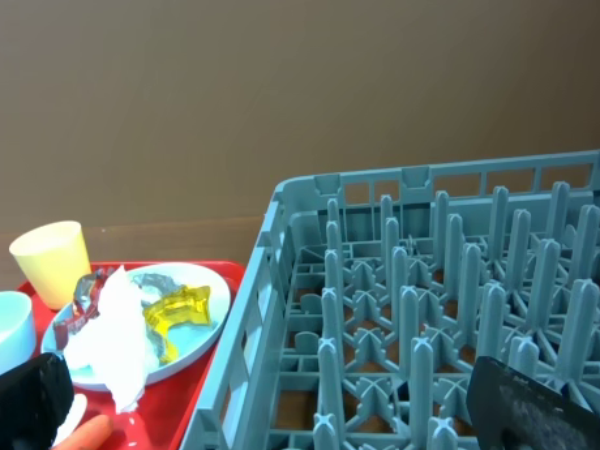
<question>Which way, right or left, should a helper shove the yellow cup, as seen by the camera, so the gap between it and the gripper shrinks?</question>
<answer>right</answer>
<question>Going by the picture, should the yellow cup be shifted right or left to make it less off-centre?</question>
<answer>right</answer>
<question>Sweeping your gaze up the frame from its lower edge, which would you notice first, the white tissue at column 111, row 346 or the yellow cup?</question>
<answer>the white tissue</answer>
